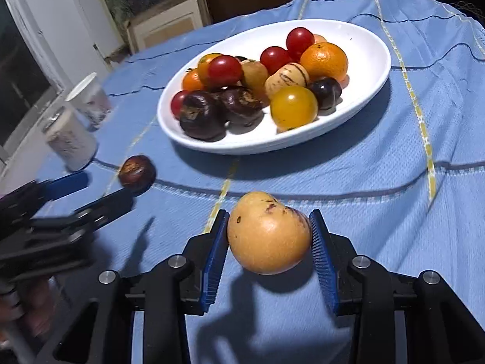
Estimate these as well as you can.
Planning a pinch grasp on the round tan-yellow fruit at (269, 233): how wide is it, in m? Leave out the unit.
0.039

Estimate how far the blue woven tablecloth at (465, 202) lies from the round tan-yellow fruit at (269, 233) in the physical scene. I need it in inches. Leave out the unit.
5.4

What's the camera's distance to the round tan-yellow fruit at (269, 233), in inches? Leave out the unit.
3.9

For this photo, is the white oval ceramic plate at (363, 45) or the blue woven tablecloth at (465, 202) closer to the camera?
blue woven tablecloth

